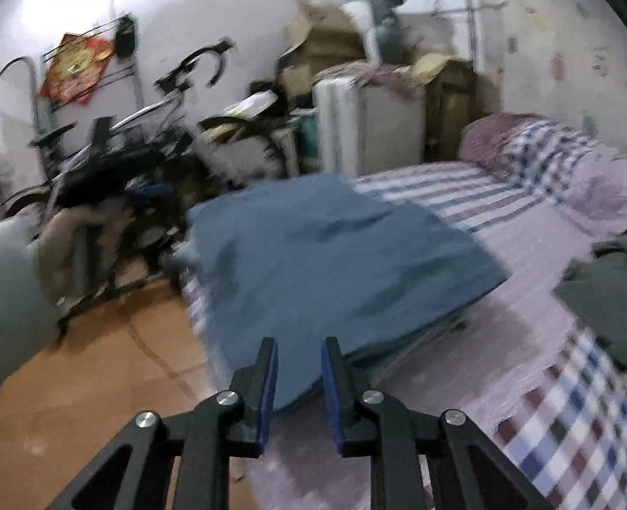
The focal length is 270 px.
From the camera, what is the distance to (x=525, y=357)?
0.708ft

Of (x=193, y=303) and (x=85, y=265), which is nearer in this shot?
(x=85, y=265)

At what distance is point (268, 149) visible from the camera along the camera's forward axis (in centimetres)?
122.5

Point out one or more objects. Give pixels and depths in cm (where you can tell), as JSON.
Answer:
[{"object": "dark green garment", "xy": [614, 296]}, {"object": "bicycle", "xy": [136, 145]}, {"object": "pillow", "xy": [505, 138], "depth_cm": 66.0}, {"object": "blue garment", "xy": [327, 269], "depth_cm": 25.2}, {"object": "bed", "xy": [459, 367], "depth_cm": 22.6}, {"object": "suitcase", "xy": [367, 127], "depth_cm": 95.6}]

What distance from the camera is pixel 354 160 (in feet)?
3.48

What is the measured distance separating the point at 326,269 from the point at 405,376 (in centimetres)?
12.7

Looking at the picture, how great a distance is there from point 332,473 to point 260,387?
6.13 inches

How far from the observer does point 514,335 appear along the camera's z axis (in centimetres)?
24.5

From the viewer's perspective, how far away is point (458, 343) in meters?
0.25

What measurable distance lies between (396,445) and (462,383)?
21.1cm

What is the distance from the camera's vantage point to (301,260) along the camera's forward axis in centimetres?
26.7

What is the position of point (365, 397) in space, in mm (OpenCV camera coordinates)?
(17, 44, 76)

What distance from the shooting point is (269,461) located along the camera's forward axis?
0.17 meters

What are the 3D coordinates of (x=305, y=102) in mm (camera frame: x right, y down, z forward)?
(-32, -797, 1262)

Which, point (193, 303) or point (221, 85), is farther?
point (221, 85)

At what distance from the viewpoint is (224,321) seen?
8.72 inches

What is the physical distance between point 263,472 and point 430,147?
52.26 inches

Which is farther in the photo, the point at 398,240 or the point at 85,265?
the point at 398,240
